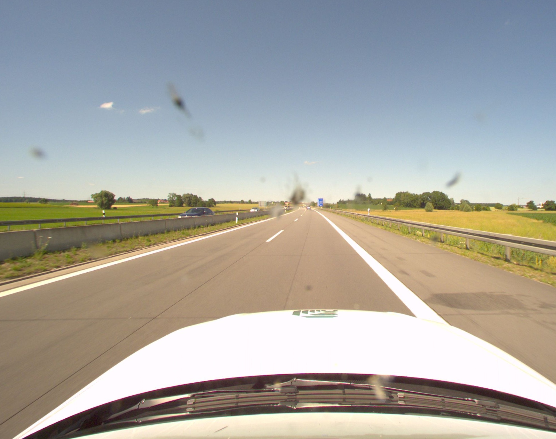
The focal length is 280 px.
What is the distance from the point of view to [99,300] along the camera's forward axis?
517cm

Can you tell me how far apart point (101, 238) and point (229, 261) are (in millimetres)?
6319

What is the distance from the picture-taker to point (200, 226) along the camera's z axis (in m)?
19.8

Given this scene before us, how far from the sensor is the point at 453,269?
6072mm

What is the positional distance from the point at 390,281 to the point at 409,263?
78.5 inches

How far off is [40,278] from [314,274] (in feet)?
20.5

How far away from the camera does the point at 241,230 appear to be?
764 inches

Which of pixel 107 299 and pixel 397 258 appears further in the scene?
pixel 397 258

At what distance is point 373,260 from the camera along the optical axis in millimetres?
7674

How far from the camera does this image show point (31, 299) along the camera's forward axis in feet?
17.9

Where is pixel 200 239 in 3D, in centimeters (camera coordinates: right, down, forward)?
(-386, 97, 1490)

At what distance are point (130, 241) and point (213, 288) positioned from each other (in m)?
8.22

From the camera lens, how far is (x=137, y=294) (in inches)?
213

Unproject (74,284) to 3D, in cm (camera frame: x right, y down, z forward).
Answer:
(-408, 130, 630)

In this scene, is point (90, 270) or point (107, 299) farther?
point (90, 270)

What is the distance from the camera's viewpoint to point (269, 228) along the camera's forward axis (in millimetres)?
20075

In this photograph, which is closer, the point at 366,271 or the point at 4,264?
the point at 366,271

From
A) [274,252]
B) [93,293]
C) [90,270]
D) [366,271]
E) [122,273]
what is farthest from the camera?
[274,252]

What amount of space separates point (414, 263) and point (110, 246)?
407 inches

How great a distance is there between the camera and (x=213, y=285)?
221 inches

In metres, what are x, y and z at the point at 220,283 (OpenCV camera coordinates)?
(-1.11, 1.26, 5.84)

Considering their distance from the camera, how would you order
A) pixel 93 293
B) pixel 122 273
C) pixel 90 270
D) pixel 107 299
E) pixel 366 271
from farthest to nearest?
pixel 90 270 > pixel 122 273 > pixel 366 271 > pixel 93 293 > pixel 107 299

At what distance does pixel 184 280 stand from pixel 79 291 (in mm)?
1809
